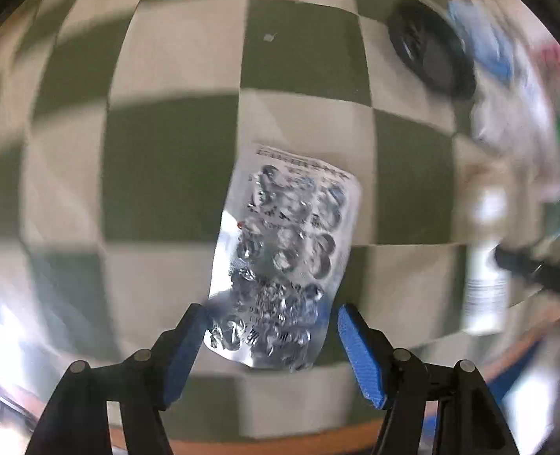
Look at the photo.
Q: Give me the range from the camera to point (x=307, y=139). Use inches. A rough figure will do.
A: Close to 4 in.
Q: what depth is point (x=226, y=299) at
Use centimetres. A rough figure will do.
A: It's 10 cm away.
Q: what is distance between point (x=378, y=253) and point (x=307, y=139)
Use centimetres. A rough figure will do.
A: Roughly 7 cm in a straight line.
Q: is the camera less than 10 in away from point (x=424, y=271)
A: yes
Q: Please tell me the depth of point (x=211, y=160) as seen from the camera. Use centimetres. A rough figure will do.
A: 10 cm, roughly.
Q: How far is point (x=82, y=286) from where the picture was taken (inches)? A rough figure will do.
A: Looks like 4 in.
